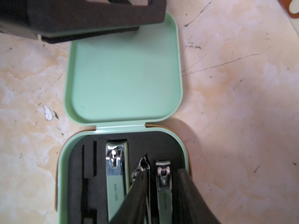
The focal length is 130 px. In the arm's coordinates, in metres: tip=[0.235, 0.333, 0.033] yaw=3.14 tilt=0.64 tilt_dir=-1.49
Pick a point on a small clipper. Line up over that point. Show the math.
Small clipper: pixel (164, 186)
Going straight down, the gripper lands at: (161, 177)
Error right in the picture ~ 0.002 m
Error up in the picture ~ -0.007 m
Picture right, in the arm's axes = (cos(yaw), sin(yaw)) = (cos(3.14), sin(3.14)) = (-1.000, 0.002)
Picture up, in the arm's axes = (-sin(yaw), cos(yaw)) = (-0.002, -1.000)
Move = error right * picture right + error up * picture up = 0.002 * (-1.000, 0.002) + (-0.007) * (-0.002, -1.000) = (-0.002, 0.007) m
Goal = tip + move = (0.235, 0.333) + (-0.002, 0.007) = (0.233, 0.340) m
Distance to move = sqrt((-0.002)**2 + 0.007**2) = 0.007 m
Lined up before moving (within 0.02 m)? 0.007 < 0.02, so yes
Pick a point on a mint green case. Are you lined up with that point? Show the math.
Mint green case: pixel (123, 77)
Going straight down, the gripper lands at: (161, 177)
Error right in the picture ~ -0.036 m
Error up in the picture ~ 0.083 m
Picture right, in the arm's axes = (cos(yaw), sin(yaw)) = (cos(3.14), sin(3.14)) = (-1.000, 0.002)
Picture up, in the arm's axes = (-sin(yaw), cos(yaw)) = (-0.002, -1.000)
Move = error right * picture right + error up * picture up = -0.036 * (-1.000, 0.002) + 0.083 * (-0.002, -1.000) = (0.036, -0.083) m
Goal = tip + move = (0.235, 0.333) + (0.036, -0.083) = (0.271, 0.250) m
Distance to move = sqrt(0.036**2 + (-0.083)**2) = 0.090 m
Lined up (within 0.02 m)? 0.090 >= 0.02, so no
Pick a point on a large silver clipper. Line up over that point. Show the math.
Large silver clipper: pixel (115, 174)
Going straight down, the gripper lands at: (161, 177)
Error right in the picture ~ -0.038 m
Error up in the picture ~ 0.002 m
Picture right, in the arm's axes = (cos(yaw), sin(yaw)) = (cos(3.14), sin(3.14)) = (-1.000, 0.002)
Picture up, in the arm's axes = (-sin(yaw), cos(yaw)) = (-0.002, -1.000)
Move = error right * picture right + error up * picture up = -0.038 * (-1.000, 0.002) + 0.002 * (-0.002, -1.000) = (0.038, -0.002) m
Goal = tip + move = (0.235, 0.333) + (0.038, -0.002) = (0.273, 0.331) m
Distance to move = sqrt(0.038**2 + (-0.002)**2) = 0.038 m
Lined up before moving (within 0.02 m)? 0.038 >= 0.02, so no
